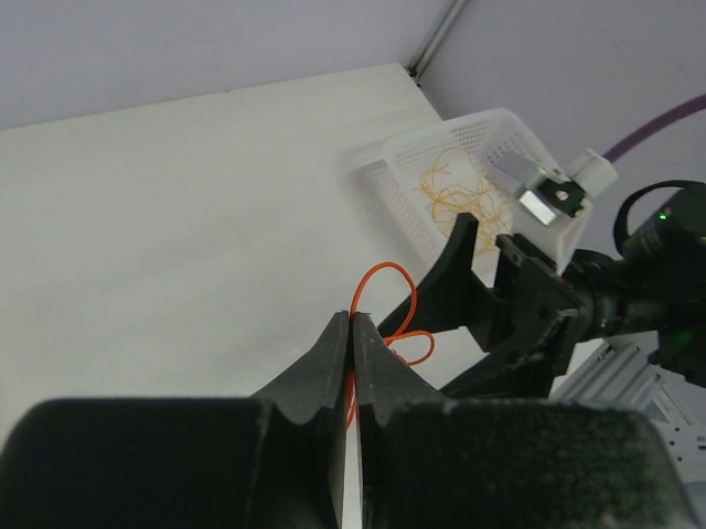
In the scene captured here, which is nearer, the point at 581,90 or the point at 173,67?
the point at 173,67

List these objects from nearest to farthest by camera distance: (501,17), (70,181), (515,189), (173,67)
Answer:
(515,189), (70,181), (173,67), (501,17)

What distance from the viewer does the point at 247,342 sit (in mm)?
556

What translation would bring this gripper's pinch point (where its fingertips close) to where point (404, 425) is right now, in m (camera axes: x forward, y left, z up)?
(-0.117, -0.005, 0.006)

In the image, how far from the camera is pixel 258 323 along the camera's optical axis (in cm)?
57.2

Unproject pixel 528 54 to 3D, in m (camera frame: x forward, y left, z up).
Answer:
(0.781, -0.316, 0.395)

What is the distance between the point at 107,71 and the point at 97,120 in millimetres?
77

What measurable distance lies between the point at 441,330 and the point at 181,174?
0.452 metres

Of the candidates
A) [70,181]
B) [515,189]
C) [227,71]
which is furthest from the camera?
[227,71]

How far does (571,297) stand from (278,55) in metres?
0.652

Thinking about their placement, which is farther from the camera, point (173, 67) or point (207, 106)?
point (207, 106)

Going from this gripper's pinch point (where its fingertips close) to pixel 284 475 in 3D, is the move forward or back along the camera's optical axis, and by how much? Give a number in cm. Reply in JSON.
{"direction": "back", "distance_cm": 10.7}

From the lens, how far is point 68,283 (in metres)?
0.507

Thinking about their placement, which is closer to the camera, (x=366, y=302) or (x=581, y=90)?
(x=366, y=302)

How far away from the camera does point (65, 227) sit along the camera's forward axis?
0.532 m

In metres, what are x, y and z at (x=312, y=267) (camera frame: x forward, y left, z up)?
(0.637, 0.063, 0.006)

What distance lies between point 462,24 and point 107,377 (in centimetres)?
87.4

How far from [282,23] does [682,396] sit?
3.110ft

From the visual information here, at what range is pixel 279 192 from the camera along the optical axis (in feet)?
2.203

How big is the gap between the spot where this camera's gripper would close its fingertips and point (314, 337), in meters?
0.452

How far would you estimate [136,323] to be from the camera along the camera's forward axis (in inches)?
20.34

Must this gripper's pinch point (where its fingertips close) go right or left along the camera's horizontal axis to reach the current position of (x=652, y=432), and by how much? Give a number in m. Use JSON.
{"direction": "right", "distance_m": 0.024}

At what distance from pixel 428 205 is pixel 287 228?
0.265 m

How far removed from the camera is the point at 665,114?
653 mm

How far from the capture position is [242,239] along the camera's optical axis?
2.014 ft

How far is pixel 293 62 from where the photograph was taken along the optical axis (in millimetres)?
752

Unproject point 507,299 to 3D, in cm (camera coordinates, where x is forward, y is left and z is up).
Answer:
(32.2, -11.4, -2.1)
